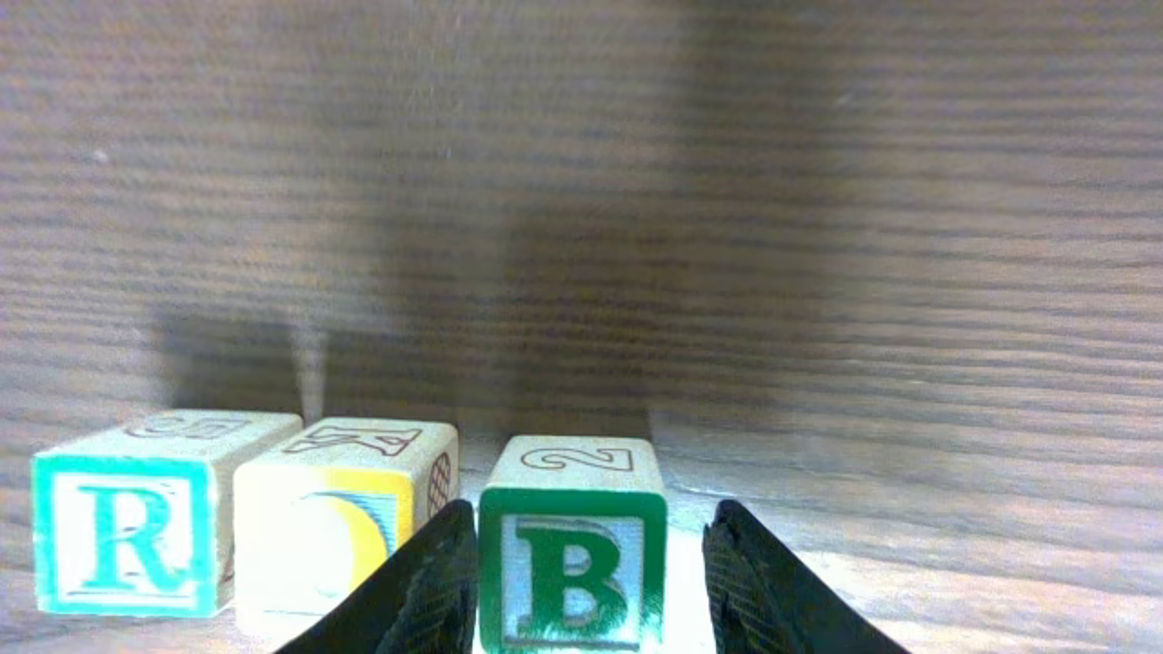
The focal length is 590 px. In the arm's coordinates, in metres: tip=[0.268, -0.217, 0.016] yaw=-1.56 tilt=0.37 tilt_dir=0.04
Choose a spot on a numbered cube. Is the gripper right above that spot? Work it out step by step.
Numbered cube: pixel (571, 498)
Where the gripper would land: (580, 537)
Error right in the image ≈ -0.001 m
Error up in the image ≈ 0.007 m
Image right, in the arm's axes = (cos(yaw), sin(yaw)) = (cos(-1.56), sin(-1.56)) = (0.011, -1.000)
Image up, in the arm's axes = (-sin(yaw), cos(yaw)) = (1.000, 0.011)
Move = error right × image right + error up × image up = -0.001 × (0.011, -1.000) + 0.007 × (1.000, 0.011) = (0.007, 0.001) m
New position = tip + move = (0.268, -0.217) + (0.007, 0.001) = (0.275, -0.216) m
Distance to move = √(0.007² + 0.001²) = 0.007 m
Lined up (within 0.02 m)? 0.007 < 0.02, so yes
